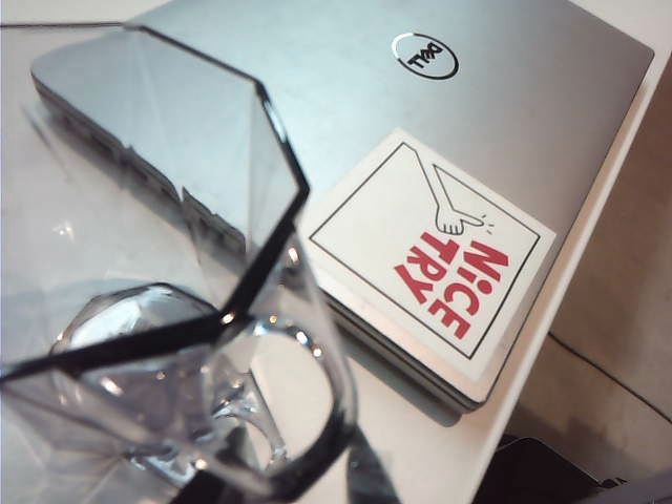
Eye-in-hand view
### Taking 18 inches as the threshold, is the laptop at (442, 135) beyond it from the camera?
no

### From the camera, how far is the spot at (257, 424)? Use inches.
6.3 inches

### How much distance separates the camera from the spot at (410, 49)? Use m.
0.273 meters

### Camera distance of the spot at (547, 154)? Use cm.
25.1 centimeters

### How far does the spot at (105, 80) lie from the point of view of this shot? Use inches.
8.2 inches

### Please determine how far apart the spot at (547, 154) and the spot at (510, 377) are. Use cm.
12.5 centimeters

